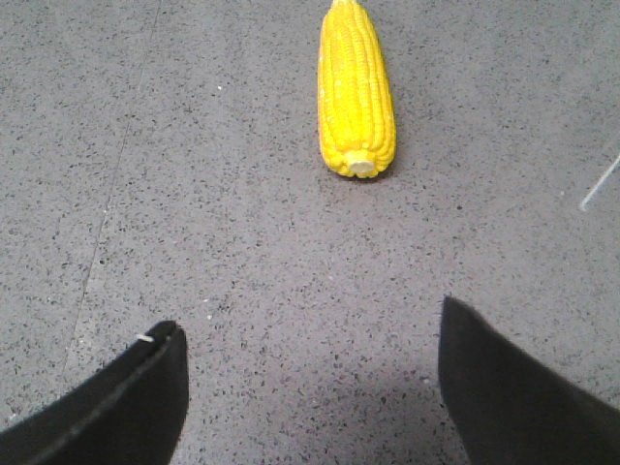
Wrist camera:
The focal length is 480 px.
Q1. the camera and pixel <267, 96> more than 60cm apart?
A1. nope

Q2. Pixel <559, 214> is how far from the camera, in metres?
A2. 0.323m

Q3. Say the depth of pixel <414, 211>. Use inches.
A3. 12.7in

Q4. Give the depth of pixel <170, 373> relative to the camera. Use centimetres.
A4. 10.2cm

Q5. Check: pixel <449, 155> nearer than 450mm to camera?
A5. yep

